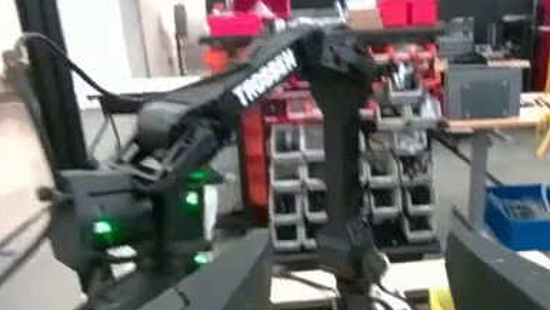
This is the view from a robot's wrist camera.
[request] How far is pixel (17, 307) from me, looking through this camera?
1: 1.33 m 2: 2.52 m
[reply] 2
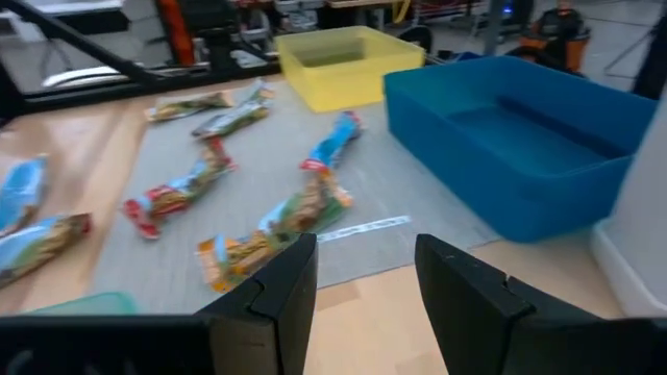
[request] How far is pixel (148, 69) from me, looking through this camera?
1: 0.64 m 2: 0.29 m 3: 1.40 m
[reply] 1
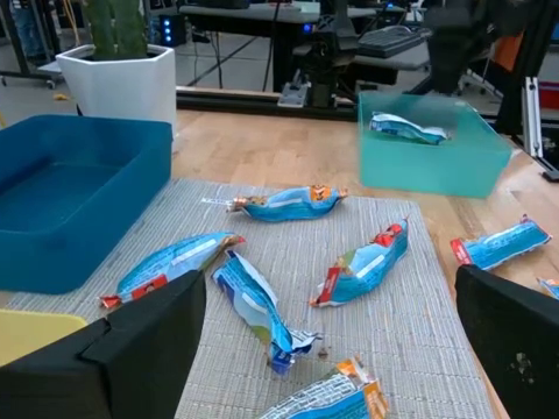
[request] How far is pixel (316, 26) from me, looking through this camera?
1: 0.67 m 2: 1.13 m
[reply] 1
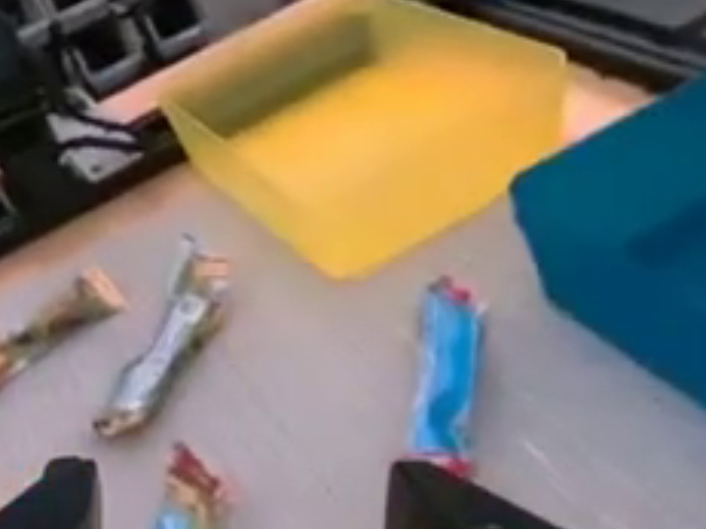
[request] How far is pixel (187, 35) from me, looking through this camera?
1: 0.42 m 2: 2.49 m 3: 0.76 m 4: 1.38 m
[reply] 2
